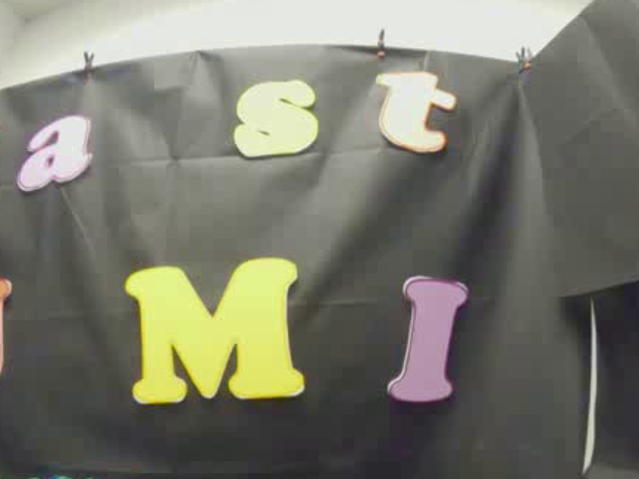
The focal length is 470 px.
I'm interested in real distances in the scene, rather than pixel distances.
* **direct distance the spot at x=478, y=300–the spot at x=60, y=472:** 1044 mm
* **far object the spot at x=294, y=390 vs the spot at x=532, y=162:** the spot at x=532, y=162
* **the spot at x=431, y=470 depth value:** 869 mm
* **the spot at x=478, y=300 distance to camera:** 990 mm
* **lens-to-spot at x=573, y=271 distance:** 864 mm
* **range to the spot at x=60, y=472:** 820 mm
* **the spot at x=294, y=390 distance from the spot at x=532, y=162:** 821 mm
* **camera-to-spot at x=519, y=253 distance:** 998 mm
